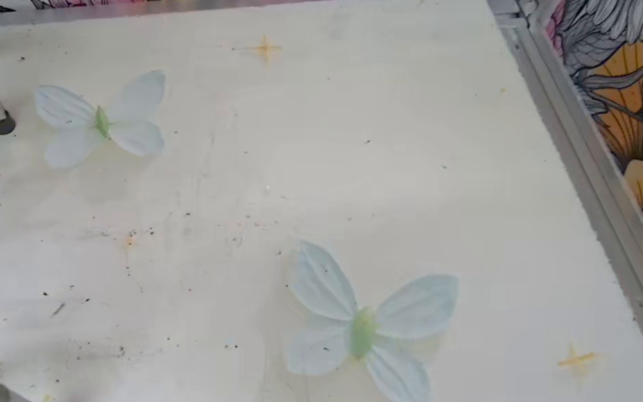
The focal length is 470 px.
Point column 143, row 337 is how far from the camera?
258 millimeters.

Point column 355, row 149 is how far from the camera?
348 millimeters.

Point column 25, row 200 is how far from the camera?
293 millimeters.

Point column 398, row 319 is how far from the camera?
286 millimeters.

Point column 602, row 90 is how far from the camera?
453 millimeters.

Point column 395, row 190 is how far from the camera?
334 millimeters.

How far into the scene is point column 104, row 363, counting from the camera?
247 millimeters.

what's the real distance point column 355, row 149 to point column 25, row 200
234 millimeters.

